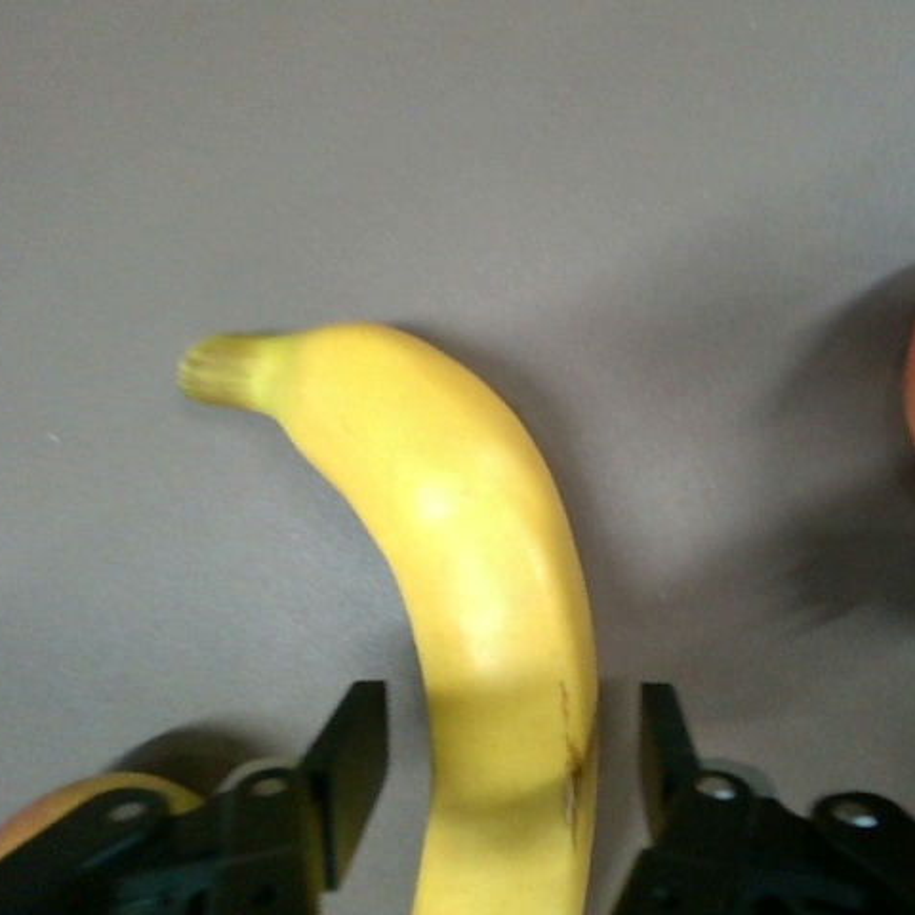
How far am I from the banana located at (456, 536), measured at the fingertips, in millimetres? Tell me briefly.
Straight-line range from the fingertips to the banana located at (456, 536): 55 mm.
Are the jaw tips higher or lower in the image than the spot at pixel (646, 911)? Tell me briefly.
The jaw tips are higher in the image.
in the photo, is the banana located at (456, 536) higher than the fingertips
Yes.
